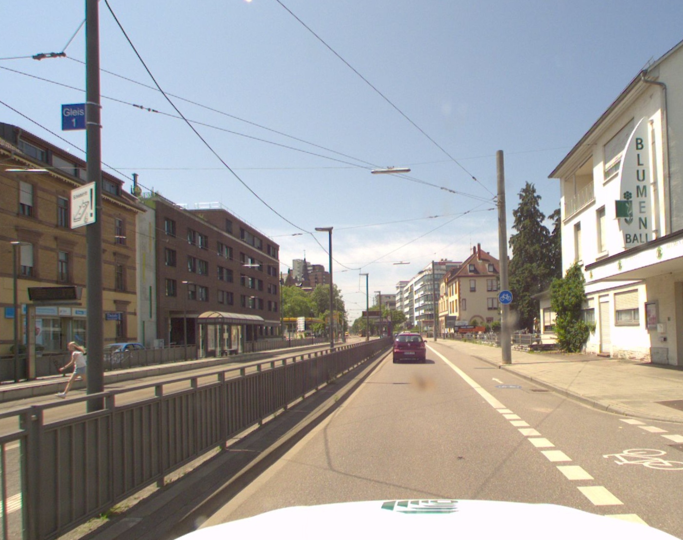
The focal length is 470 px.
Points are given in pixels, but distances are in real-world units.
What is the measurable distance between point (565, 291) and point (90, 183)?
23.6 metres

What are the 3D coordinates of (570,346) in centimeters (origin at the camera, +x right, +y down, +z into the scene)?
(1204, 390, 2290)

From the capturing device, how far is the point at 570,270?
77.8 ft

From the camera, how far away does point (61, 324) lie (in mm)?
35156

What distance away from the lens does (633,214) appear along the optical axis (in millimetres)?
15201

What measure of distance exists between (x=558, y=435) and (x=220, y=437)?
445 cm

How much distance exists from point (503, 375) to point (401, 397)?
6498 mm

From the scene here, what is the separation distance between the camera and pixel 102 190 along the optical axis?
405 centimetres

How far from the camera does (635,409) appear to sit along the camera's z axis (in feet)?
25.0

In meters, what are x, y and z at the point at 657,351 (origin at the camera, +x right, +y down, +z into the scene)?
(11.08, 2.76, 14.80)

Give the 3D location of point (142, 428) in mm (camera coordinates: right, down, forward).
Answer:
(-1653, 1346, 4186)

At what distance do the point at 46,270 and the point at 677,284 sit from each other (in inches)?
1397

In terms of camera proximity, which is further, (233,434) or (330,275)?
(330,275)

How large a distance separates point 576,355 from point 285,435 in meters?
19.8

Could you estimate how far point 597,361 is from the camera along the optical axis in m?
17.7

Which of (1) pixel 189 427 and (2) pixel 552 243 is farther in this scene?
(2) pixel 552 243

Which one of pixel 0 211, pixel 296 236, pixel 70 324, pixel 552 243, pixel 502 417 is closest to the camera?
pixel 502 417

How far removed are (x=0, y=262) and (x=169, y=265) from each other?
19349 millimetres

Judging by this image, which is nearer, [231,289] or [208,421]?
[208,421]

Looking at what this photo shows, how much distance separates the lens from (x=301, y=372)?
986 cm

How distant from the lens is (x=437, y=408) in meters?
9.11

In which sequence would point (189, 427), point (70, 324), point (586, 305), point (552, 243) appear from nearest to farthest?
point (189, 427) → point (586, 305) → point (70, 324) → point (552, 243)

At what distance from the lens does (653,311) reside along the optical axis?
15223 mm
